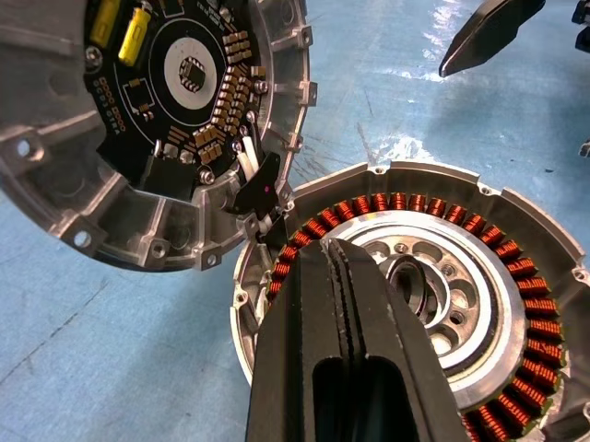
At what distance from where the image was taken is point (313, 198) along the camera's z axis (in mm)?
123

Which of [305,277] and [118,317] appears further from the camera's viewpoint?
[118,317]

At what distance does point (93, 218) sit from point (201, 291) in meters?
0.068

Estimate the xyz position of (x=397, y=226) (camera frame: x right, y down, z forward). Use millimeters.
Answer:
(33, 0, 116)

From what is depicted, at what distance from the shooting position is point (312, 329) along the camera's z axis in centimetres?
6.2

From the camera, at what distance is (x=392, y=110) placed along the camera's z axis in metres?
0.198

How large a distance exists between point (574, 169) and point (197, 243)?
0.170 meters

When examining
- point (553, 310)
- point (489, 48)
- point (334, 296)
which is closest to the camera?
point (334, 296)

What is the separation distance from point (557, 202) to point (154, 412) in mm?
171

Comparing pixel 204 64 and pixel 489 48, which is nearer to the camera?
pixel 204 64

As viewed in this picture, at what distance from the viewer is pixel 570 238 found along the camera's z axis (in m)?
0.102

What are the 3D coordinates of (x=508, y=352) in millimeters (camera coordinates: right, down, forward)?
(55, 33, 93)

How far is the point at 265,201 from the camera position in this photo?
0.107m

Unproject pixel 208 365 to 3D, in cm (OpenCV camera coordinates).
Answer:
(-2.7, 4.4, 11.5)

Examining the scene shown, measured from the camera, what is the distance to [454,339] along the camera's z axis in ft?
0.323

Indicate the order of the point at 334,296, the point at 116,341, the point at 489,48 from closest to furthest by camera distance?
the point at 334,296
the point at 116,341
the point at 489,48

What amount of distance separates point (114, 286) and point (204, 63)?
90 mm

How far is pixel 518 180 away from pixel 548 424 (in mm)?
108

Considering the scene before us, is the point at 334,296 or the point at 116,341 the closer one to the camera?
the point at 334,296

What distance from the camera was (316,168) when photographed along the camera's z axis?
0.170 m

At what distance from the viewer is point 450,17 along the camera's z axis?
273mm

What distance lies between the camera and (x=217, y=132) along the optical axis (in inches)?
3.69

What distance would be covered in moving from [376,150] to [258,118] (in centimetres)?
8.7
